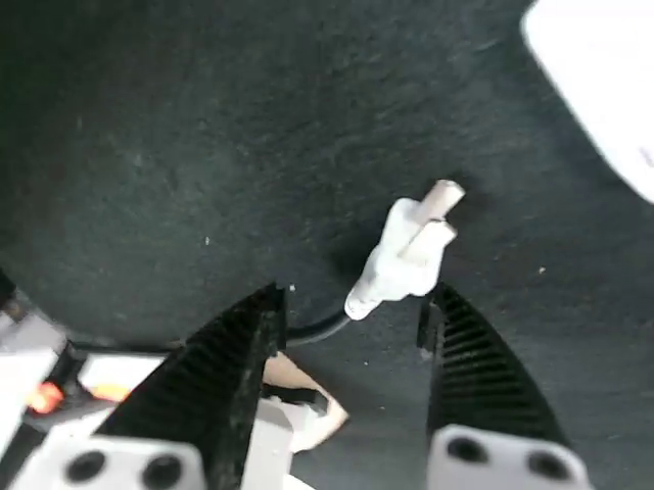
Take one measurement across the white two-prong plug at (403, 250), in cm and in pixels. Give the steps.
Actual size ~ 1.6 cm
Opposite edges: (381, 239), (440, 268)
Size in the image = sqrt((440 - 381)**2 + (268 - 239)**2) = 66 px
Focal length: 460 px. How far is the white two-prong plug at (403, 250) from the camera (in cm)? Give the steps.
Depth = focal length * actual size / size in the image = 460 * 1.6 / 66 = 11.2 cm
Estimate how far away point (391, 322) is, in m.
0.156
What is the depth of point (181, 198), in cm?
12.8
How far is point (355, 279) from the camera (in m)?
0.142
